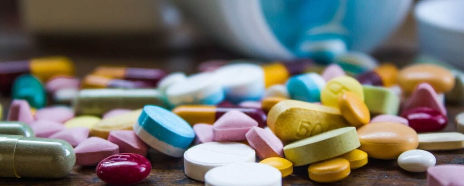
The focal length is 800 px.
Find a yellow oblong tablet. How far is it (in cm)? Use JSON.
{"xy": [302, 120], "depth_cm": 15.7}
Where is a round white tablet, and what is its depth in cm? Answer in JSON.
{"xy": [214, 156], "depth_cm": 15.2}
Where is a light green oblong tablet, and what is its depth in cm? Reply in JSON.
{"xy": [322, 146], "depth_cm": 14.8}
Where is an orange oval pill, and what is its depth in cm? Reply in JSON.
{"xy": [387, 140], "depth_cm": 15.4}
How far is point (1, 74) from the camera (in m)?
0.216
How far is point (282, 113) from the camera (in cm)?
15.7
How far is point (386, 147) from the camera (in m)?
0.154
